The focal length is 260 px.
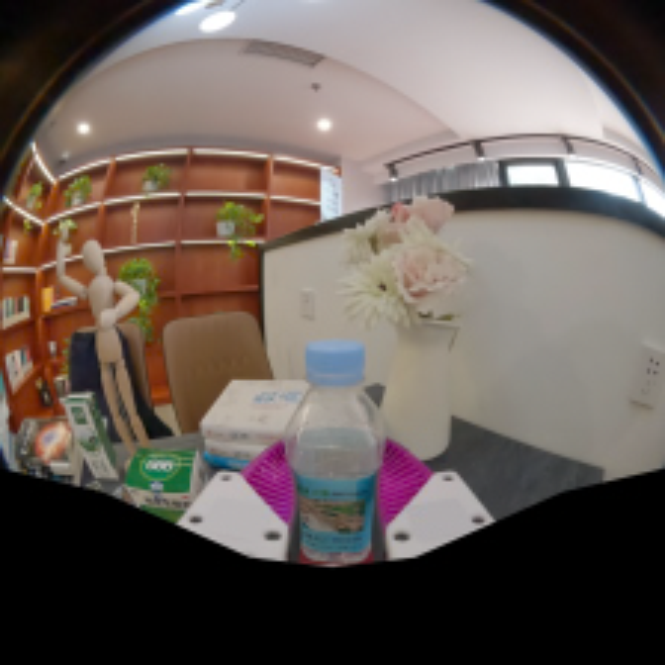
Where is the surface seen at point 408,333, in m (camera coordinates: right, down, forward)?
(0.094, 0.004, 0.321)

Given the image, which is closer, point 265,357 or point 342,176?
point 265,357

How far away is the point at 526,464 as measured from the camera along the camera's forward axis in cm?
27.0

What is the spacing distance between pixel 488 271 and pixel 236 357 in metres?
0.854

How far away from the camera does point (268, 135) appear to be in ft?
5.930

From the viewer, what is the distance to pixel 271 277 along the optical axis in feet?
3.663

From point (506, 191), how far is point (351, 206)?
8.044ft

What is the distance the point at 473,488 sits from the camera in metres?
0.258

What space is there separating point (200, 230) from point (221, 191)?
38.4 cm

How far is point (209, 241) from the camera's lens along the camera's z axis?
6.125 ft

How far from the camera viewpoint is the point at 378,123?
168.5cm

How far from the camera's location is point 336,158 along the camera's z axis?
2376 millimetres

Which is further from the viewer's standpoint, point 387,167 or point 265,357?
point 387,167

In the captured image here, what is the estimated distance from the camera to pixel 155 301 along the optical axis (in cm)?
166.5

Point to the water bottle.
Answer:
[336, 461]

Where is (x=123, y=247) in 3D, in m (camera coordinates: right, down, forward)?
(-1.682, -0.663, 1.449)

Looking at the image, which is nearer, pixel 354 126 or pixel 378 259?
pixel 378 259

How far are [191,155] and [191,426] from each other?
2.175 meters
